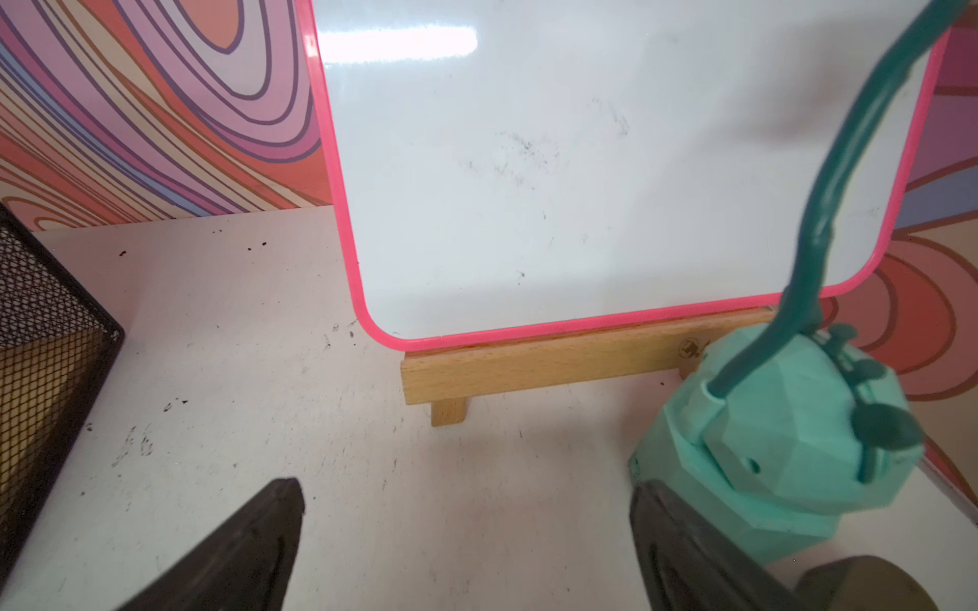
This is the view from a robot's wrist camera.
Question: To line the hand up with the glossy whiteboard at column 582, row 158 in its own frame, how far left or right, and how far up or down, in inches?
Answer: Aligning the claw with the glossy whiteboard at column 582, row 158 in the gripper frame takes 2.0 inches right and 2.9 inches up.

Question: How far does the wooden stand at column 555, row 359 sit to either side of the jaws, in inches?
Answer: The arm's lateral step to align the jaws with the wooden stand at column 555, row 359 is 1.6 inches right.

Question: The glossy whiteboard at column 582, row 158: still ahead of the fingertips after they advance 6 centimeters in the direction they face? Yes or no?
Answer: Yes

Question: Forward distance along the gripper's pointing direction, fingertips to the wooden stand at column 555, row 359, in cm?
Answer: The gripper's remaining advance to be level with the wooden stand at column 555, row 359 is 8.0 centimeters.

